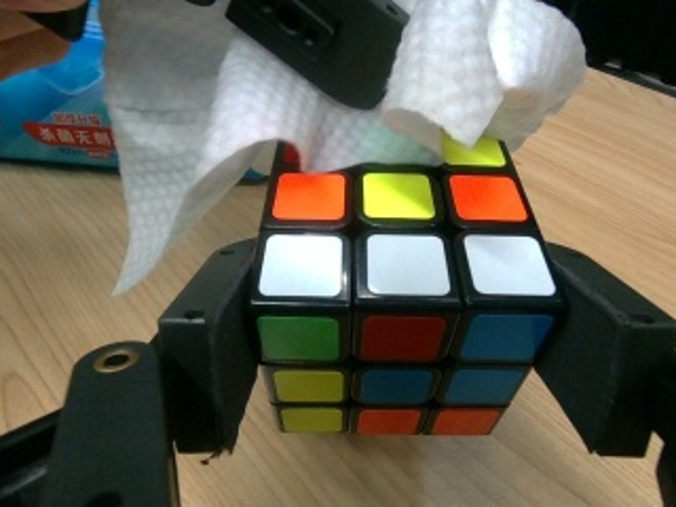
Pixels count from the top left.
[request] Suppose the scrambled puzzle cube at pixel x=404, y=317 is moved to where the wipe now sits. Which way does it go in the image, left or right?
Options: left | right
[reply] left
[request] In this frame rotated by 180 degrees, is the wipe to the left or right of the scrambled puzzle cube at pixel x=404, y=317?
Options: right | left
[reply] right
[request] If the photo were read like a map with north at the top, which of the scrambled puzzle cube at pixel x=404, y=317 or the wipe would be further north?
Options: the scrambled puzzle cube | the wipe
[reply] the wipe
